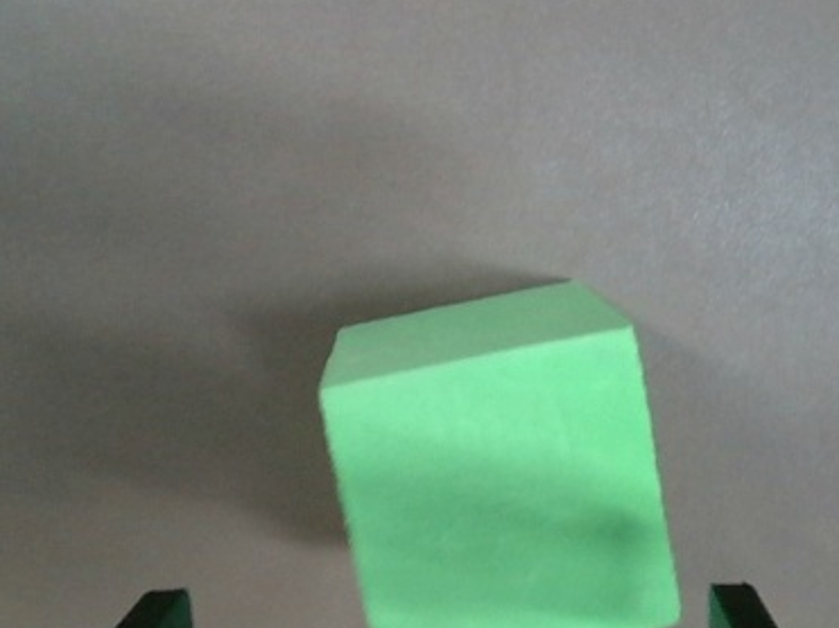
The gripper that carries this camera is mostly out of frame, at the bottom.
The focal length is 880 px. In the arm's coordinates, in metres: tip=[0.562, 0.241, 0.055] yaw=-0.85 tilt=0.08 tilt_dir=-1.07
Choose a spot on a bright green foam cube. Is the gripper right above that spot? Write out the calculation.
Bright green foam cube: at (489, 423)
Where the gripper would land: (454, 599)
Gap right in the picture ≈ 0.007 m
Gap up in the picture ≈ 0.035 m
Picture right, in the arm's axes = (cos(yaw), sin(yaw)) = (cos(-0.85), sin(-0.85)) = (0.660, -0.751)
Picture up, in the arm's axes = (-sin(yaw), cos(yaw)) = (0.751, 0.660)
Move = gap right · picture right + gap up · picture up = 0.007 · (0.660, -0.751) + 0.035 · (0.751, 0.660) = (0.031, 0.018) m
Goal = tip + move = (0.562, 0.241) + (0.031, 0.018) = (0.593, 0.259) m
Length of the move = √(0.031² + 0.018²) = 0.036 m
Lined up (within 0.02 m)? 0.036 ≥ 0.02, so no
